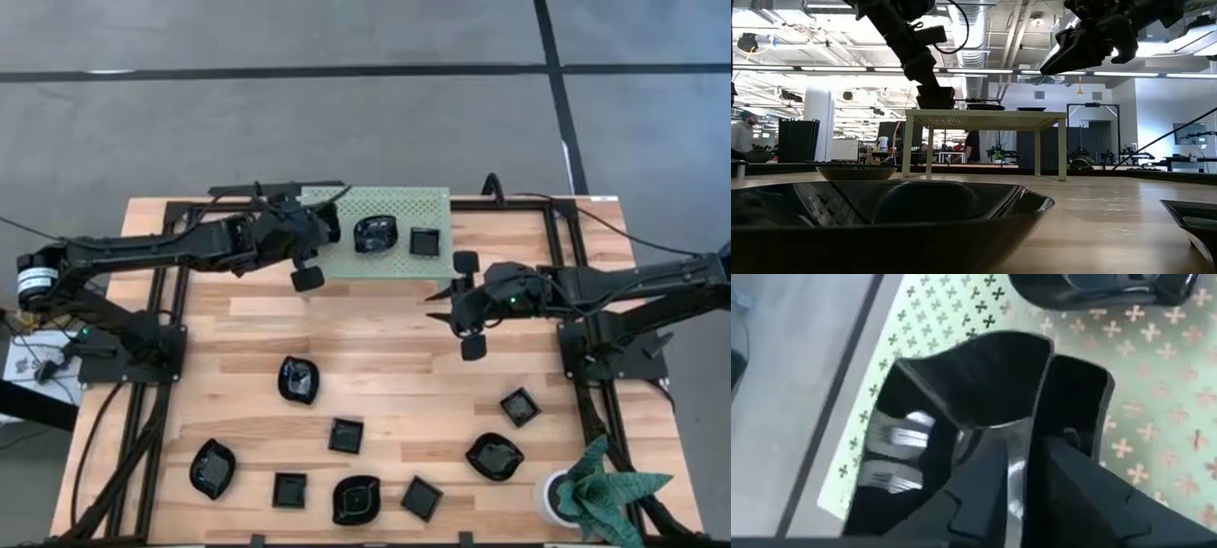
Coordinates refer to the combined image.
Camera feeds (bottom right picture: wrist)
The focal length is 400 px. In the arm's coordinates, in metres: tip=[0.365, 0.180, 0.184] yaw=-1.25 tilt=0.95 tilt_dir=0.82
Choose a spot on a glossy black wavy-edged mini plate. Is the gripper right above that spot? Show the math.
Glossy black wavy-edged mini plate: pixel (961, 404)
Going straight down, the gripper lands at: (1095, 492)
Offset right in the picture ≈ -0.033 m
Offset up in the picture ≈ 0.029 m
Picture right, in the arm's axes = (cos(yaw), sin(yaw)) = (cos(-1.25), sin(-1.25)) = (0.315, -0.949)
Picture up, in the arm's axes = (-sin(yaw), cos(yaw)) = (0.949, 0.315)
Move = offset right × picture right + offset up × picture up = -0.033 × (0.315, -0.949) + 0.029 × (0.949, 0.315) = (0.017, 0.040) m
Target = tip + move = (0.365, 0.180) + (0.017, 0.040) = (0.382, 0.220) m
Distance to move = √(0.017² + 0.040²) = 0.043 m
Lined up (within 0.02 m)? 0.043 ≥ 0.02, so no
